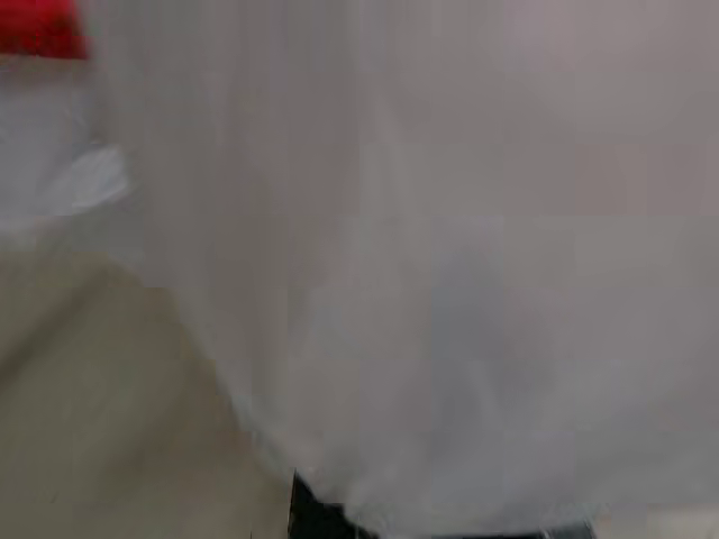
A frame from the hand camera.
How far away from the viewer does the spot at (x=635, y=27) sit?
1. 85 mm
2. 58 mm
1
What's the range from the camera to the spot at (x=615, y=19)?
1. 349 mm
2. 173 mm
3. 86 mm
3
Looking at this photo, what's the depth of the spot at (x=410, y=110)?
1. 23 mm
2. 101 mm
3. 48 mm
2
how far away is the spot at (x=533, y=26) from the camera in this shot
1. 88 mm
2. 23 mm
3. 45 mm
1
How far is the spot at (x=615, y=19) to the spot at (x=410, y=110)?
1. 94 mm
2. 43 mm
2
